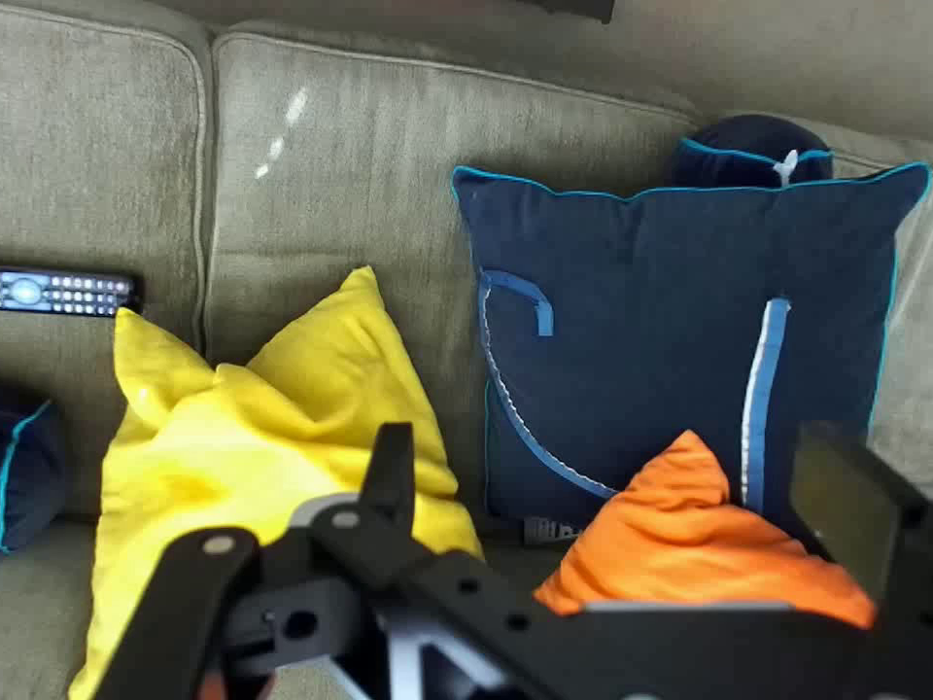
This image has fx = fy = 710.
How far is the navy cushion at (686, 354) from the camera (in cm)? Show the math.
Real size: about 36.7 cm
Edges: (486, 356), (882, 353)
Size in the image = sqrt((882 - 486)^2 + (356 - 353)^2) = 396 px
Distance from the camera = focal length * real size / size in the image = 710 * 36.7 / 396 = 65.8 cm
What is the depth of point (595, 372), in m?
0.683
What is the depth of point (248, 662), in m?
0.110
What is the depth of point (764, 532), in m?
0.628
